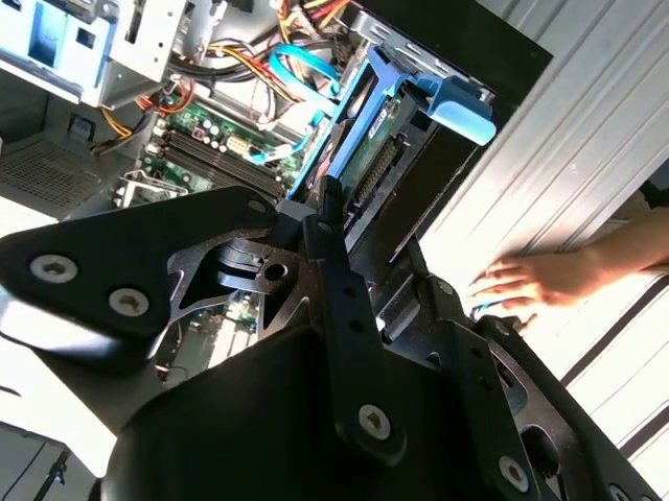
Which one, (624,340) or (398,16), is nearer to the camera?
(398,16)

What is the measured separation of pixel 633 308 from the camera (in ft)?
1.655

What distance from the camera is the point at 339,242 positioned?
113mm

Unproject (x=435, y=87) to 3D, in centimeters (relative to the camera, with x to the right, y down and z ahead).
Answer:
(3.2, -5.0, 12.8)

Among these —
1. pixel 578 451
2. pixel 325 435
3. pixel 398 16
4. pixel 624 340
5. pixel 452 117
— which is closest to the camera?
pixel 325 435

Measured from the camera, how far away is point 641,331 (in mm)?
510

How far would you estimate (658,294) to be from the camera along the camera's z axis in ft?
1.615

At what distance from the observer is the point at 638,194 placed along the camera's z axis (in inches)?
19.98

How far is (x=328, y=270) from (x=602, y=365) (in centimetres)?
58.7

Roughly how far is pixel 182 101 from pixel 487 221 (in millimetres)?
371

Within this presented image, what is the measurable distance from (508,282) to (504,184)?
12.1cm

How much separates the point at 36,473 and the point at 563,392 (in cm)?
161.1

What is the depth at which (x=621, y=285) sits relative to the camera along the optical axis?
492mm

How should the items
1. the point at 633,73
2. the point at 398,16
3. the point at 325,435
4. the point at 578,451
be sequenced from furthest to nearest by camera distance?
the point at 633,73
the point at 398,16
the point at 578,451
the point at 325,435

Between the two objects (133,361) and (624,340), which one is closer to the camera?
(133,361)

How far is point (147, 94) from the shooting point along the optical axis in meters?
0.350

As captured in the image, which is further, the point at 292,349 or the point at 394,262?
the point at 394,262

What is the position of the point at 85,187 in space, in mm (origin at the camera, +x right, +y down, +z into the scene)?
(-229, -57, 379)

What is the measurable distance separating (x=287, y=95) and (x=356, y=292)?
0.314 m

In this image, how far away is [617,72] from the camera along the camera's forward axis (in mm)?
423

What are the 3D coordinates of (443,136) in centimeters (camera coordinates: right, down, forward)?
(3.3, -3.4, 12.5)

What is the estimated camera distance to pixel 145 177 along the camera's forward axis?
44.5 cm
